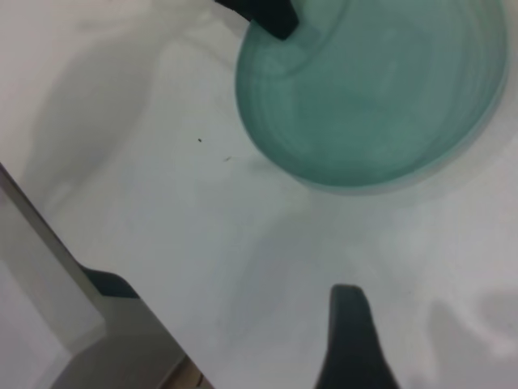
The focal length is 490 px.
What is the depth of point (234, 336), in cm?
36.9
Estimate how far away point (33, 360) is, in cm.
84.6
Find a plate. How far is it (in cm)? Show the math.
Location: (372, 90)
Opposite edges: (235, 93), (498, 93)
Size in the image = 498 - 235 = 263 px
Physical size ~ 18.9 cm
Depth = focal length * physical size / size in the image = 490 * 18.9 / 263 = 35.2 cm
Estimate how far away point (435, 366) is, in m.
0.311
